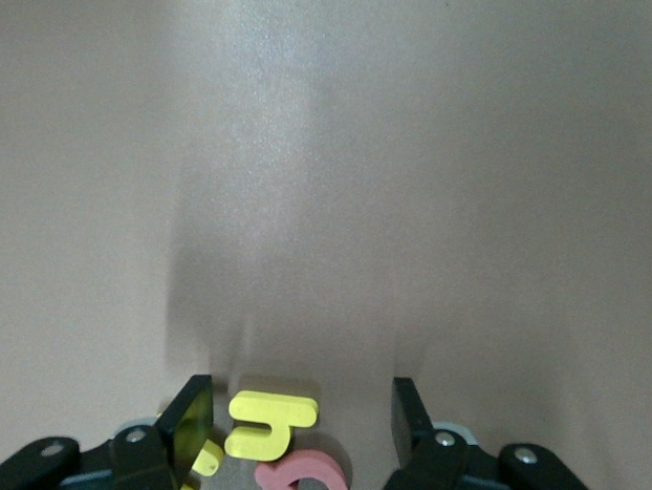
How far away from the viewer does the surface at (19, 47) sit in meters?
=> ~0.167 m.
Could you tell me how far apart the surface at (19, 47) and the surface at (44, 105) really are in meters?
=> ~0.026 m.
How far is the surface at (100, 23) from the surface at (318, 149) in meters?
=> ~0.103 m.
Depth reading at the surface at (385, 362) in meters?
=> ~0.160 m.
Tell me how far it is between the surface at (233, 279) and the surface at (403, 127). (Unit: meters)
=> ~0.091 m.
I need to know if the surface at (44, 105) is closer than 0.4 m to the camera. (yes/no)
=> Yes.
